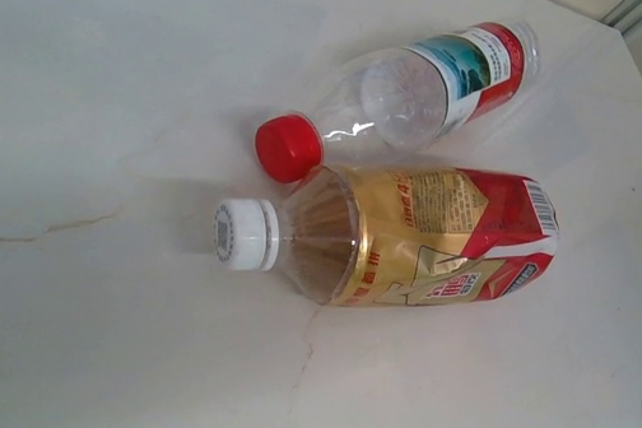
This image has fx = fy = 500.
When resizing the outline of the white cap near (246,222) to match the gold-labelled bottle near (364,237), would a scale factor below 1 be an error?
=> yes
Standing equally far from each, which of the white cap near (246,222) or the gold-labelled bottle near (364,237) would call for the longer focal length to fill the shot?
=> the white cap
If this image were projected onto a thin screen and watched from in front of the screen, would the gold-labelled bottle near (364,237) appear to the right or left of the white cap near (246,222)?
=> right
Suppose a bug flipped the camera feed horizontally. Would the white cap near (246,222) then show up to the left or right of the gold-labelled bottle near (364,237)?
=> right
